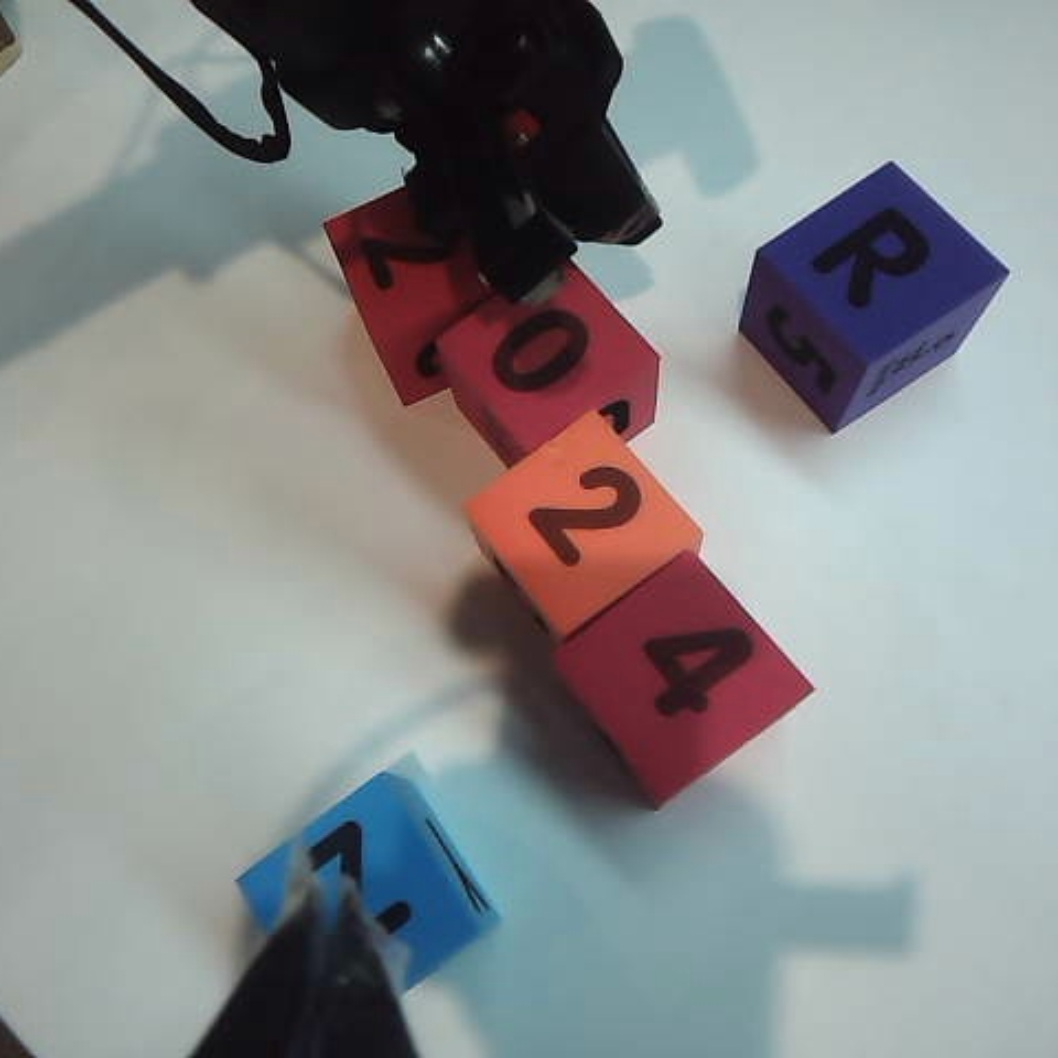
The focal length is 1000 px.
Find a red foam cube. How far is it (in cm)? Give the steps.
Pixel: (675, 671)
Opposite edges: (623, 600), (735, 750)
Span in pixels = sqrt((735 - 623)**2 + (750 - 600)**2) = 187 px
Physical span ~ 4.9 cm
Distance = focal length * physical span / span in pixels = 1000 * 4.9 / 187 = 26.2 cm
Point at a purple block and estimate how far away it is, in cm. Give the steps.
Pixel: (871, 292)
Opposite edges: (800, 220), (931, 364)
Span in pixels = sqrt((931 - 800)**2 + (364 - 220)**2) = 195 px
Physical span ~ 6.3 cm
Distance = focal length * physical span / span in pixels = 1000 * 6.3 / 195 = 32.3 cm
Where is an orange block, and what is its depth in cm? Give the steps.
Pixel: (576, 523)
Opposite edges: (513, 581), (649, 472)
Span in pixels = sqrt((649 - 513)**2 + (581 - 472)**2) = 174 px
Physical span ~ 5.1 cm
Distance = focal length * physical span / span in pixels = 1000 * 5.1 / 174 = 29.3 cm
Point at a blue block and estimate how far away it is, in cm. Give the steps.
Pixel: (386, 838)
Opposite edges: (314, 823), (427, 975)
Span in pixels = sqrt((427 - 314)**2 + (975 - 823)**2) = 189 px
Physical span ~ 4.9 cm
Distance = focal length * physical span / span in pixels = 1000 * 4.9 / 189 = 25.9 cm
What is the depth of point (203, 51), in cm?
43.8
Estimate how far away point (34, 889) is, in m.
0.338
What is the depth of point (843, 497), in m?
0.330
